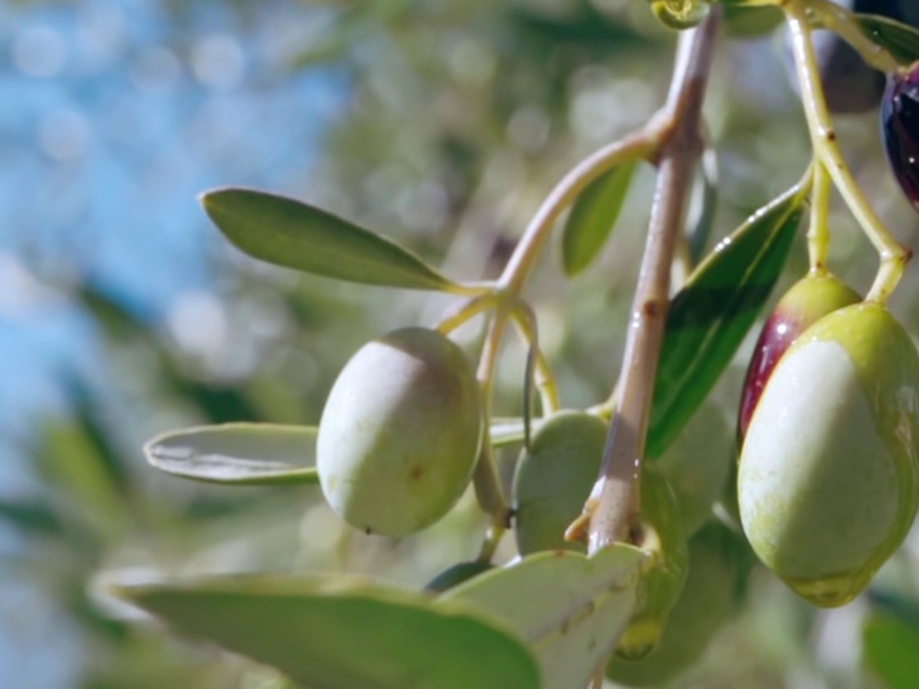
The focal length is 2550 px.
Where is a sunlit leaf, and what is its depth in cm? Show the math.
Location: (336, 630)
Edges: (100, 585), (535, 663)
Size in pixels = √((535 - 100)² + (663 - 585)²) = 442 px
True size ≈ 2.6 cm
Depth = focal length · true size / size in pixels = 2550 · 2.6 / 442 = 15.0 cm
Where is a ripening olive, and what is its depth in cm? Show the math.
Location: (837, 454)
Edges: (808, 598), (870, 303)
Size in pixels = √((870 - 808)² + (598 - 303)²) = 301 px
True size ≈ 2.1 cm
Depth = focal length · true size / size in pixels = 2550 · 2.1 / 301 = 17.8 cm
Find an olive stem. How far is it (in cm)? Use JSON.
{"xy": [836, 159], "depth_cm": 19.3}
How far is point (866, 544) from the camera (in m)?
0.181
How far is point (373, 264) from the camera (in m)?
0.218
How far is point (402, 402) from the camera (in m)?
0.197
